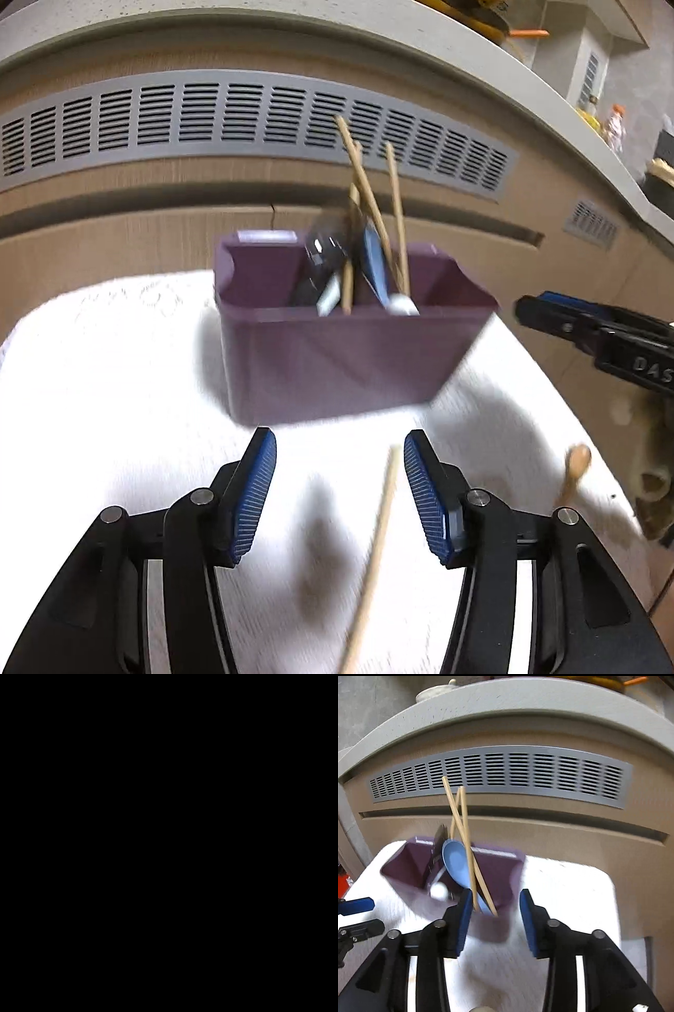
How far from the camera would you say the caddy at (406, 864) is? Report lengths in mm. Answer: Looks like 214 mm.
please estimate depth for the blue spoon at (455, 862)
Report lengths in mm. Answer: Roughly 188 mm from the viewpoint.
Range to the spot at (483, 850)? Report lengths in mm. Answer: It's 192 mm away.
